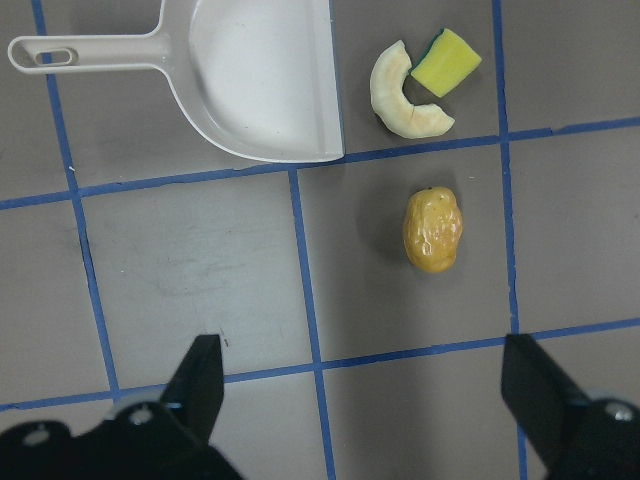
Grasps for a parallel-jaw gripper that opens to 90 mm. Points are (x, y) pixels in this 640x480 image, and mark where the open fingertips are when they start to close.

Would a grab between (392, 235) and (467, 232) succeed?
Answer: Yes

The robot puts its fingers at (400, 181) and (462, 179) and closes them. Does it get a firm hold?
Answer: No

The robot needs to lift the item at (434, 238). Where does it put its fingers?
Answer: [[394, 228], [466, 230]]

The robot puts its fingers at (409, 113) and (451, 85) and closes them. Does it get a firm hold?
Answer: No

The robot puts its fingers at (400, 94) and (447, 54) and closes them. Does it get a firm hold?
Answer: No

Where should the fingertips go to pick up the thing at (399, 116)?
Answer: [[369, 124], [410, 95]]

